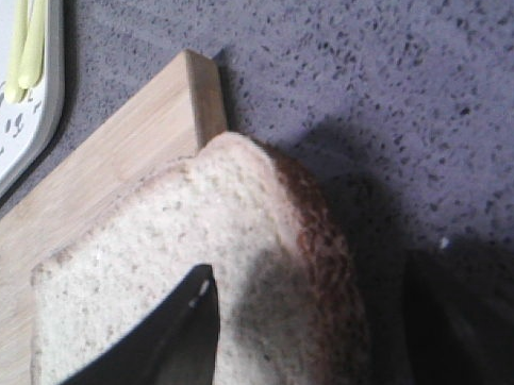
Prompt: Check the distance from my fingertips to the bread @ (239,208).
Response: 1.3 inches.

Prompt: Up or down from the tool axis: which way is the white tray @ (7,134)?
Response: Down.

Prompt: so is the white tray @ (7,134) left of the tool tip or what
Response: Yes.

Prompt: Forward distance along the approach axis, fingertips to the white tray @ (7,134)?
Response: 9.7 inches.

